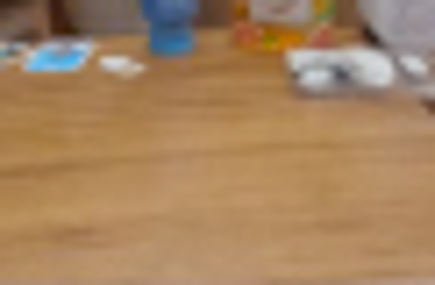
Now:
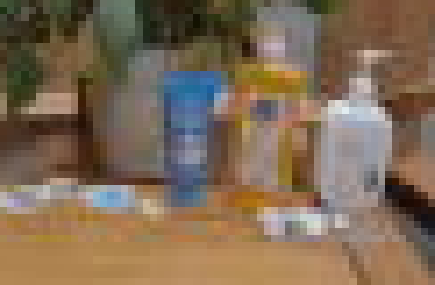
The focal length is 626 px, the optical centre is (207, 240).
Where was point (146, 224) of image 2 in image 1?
[113, 88]
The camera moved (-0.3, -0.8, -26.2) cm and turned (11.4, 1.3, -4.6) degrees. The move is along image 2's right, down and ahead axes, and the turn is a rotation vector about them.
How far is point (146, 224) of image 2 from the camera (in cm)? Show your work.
Match in image 1: (113, 88)
Lens distortion: too large to triangulate
Depth by eye ≈ 71.6 cm
